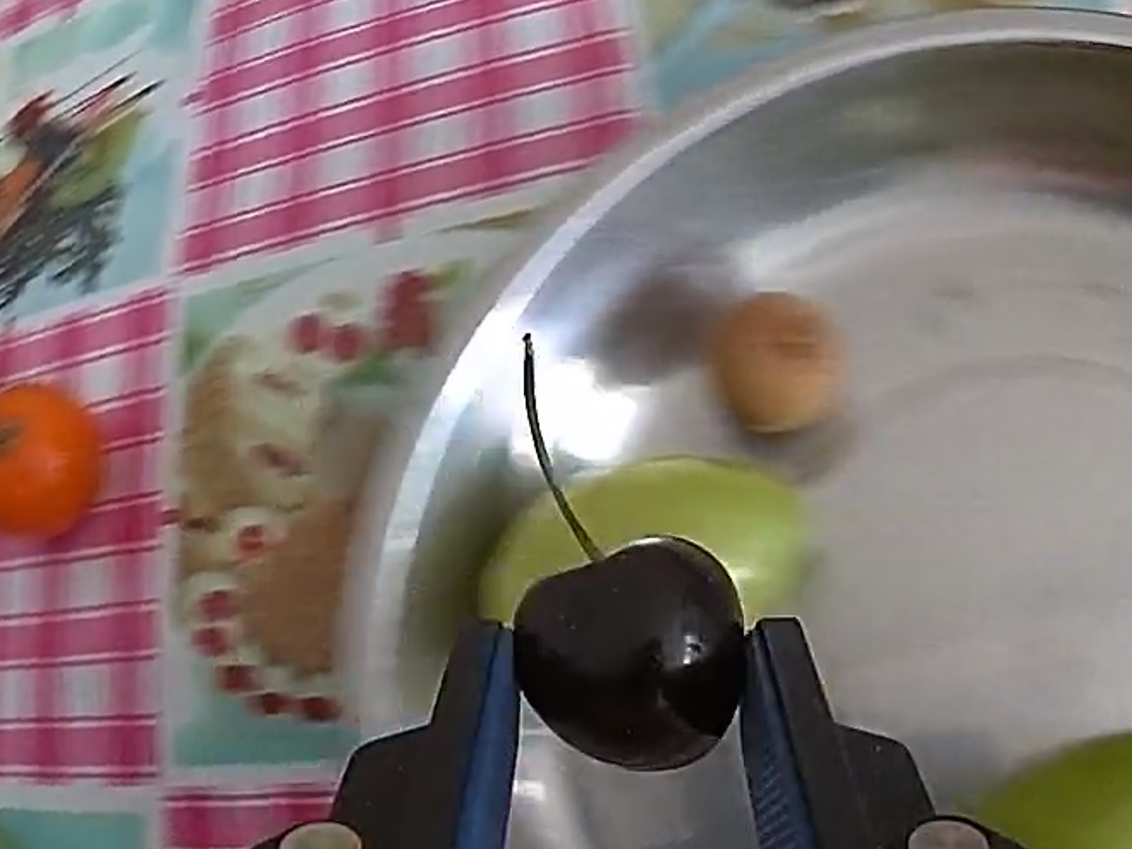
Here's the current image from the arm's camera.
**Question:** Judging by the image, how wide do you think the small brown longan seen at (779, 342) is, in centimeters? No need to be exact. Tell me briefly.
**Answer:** Around 2 cm, I'd say.

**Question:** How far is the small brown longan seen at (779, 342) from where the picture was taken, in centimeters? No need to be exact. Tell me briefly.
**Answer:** I'd estimate 18 cm.

